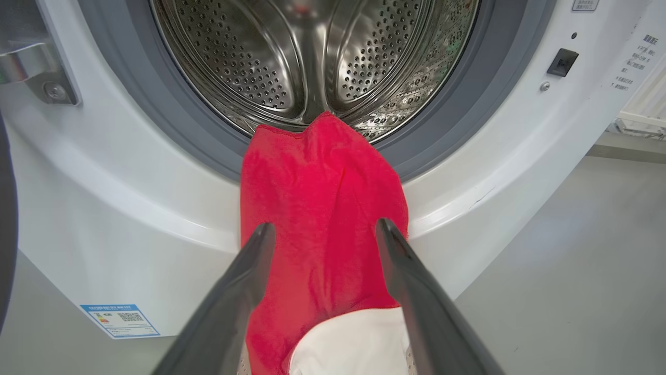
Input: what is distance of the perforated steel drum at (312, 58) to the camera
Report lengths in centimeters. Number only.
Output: 48.7
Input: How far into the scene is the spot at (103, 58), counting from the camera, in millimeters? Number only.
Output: 149
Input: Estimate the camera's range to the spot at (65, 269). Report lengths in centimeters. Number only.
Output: 24.1
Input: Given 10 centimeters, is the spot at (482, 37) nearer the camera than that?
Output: no
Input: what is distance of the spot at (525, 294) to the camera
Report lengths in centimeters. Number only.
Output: 56.2
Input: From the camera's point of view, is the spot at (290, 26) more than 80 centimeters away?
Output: no
